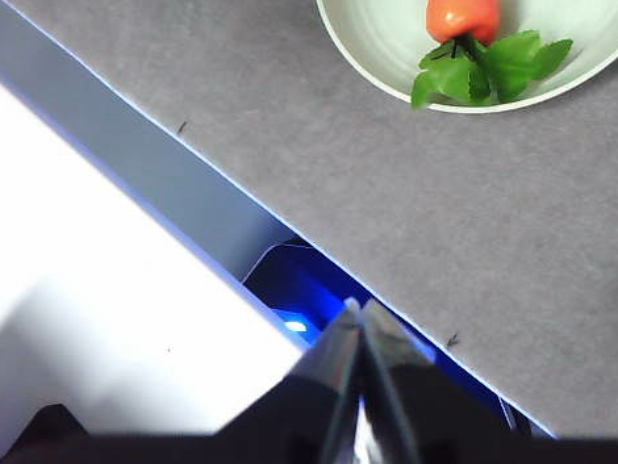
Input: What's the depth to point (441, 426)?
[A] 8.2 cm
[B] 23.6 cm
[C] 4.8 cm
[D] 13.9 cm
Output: [A]
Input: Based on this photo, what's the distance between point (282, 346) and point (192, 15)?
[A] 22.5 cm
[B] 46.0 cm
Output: [A]
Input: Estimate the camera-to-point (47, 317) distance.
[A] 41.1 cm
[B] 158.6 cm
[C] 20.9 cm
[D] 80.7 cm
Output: [A]
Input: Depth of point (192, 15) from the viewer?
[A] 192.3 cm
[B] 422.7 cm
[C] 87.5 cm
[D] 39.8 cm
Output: [D]
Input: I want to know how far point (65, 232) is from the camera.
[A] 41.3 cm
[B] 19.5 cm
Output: [A]
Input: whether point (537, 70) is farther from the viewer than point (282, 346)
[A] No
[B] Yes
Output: [A]
